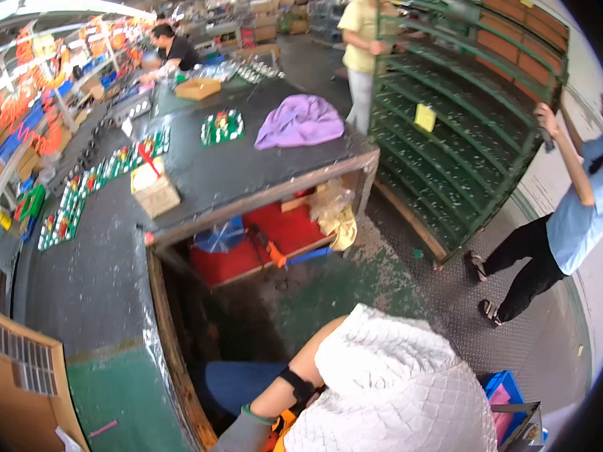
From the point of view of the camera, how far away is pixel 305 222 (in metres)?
1.055

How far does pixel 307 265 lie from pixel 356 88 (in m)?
1.152

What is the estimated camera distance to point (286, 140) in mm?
700

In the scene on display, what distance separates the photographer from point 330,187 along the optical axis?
3.102 ft

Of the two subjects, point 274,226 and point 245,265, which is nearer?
point 245,265

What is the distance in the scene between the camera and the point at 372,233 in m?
1.423

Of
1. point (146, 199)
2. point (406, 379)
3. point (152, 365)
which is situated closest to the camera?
point (406, 379)

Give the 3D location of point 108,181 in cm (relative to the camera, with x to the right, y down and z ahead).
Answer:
(-79.7, -18.2, 70.3)

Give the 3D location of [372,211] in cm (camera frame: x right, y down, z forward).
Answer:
(48.8, -10.0, 154.3)

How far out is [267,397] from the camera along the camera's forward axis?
283 millimetres

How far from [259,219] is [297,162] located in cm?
49.8

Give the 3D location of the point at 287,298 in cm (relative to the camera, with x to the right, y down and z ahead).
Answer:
(-7.0, 38.9, 119.6)

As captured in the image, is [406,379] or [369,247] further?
[369,247]

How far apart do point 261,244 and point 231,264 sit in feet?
0.500

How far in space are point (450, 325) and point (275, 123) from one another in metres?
1.370

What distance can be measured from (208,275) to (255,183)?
0.530 meters

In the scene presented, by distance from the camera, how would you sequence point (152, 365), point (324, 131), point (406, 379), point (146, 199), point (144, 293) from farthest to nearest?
point (324, 131) > point (146, 199) > point (144, 293) > point (152, 365) > point (406, 379)

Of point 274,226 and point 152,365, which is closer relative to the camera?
point 152,365

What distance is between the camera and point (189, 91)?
40.40 inches

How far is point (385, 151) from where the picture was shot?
131.8 centimetres

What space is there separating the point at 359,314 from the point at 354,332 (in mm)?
47

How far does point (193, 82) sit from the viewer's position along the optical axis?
3.491 feet

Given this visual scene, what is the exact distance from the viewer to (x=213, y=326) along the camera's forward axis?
1004 mm
